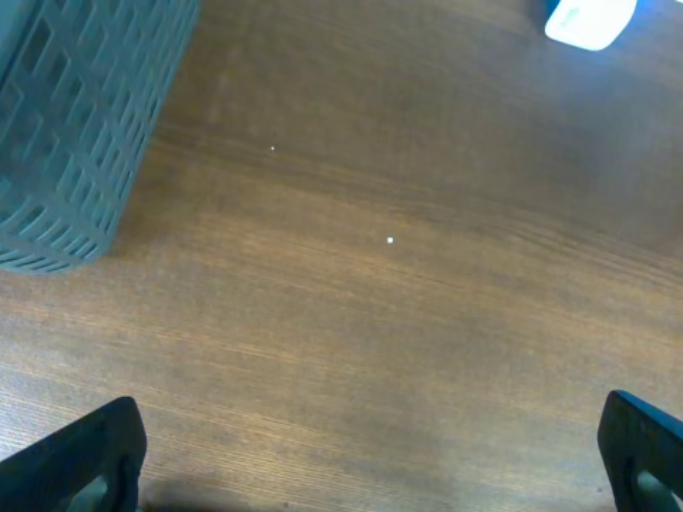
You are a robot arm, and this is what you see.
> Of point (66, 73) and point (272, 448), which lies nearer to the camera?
From the camera's viewpoint, the closer of point (66, 73) and point (272, 448) is point (66, 73).
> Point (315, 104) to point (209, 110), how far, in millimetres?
Between point (315, 104) and point (209, 110), the distance is 107mm.
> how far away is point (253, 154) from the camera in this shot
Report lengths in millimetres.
The camera sees point (253, 154) at a depth of 473mm.
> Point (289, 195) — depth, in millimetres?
By my estimate, point (289, 195) is 468mm from the camera.
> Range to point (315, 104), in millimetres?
Point (315, 104) has a depth from the camera of 496mm.
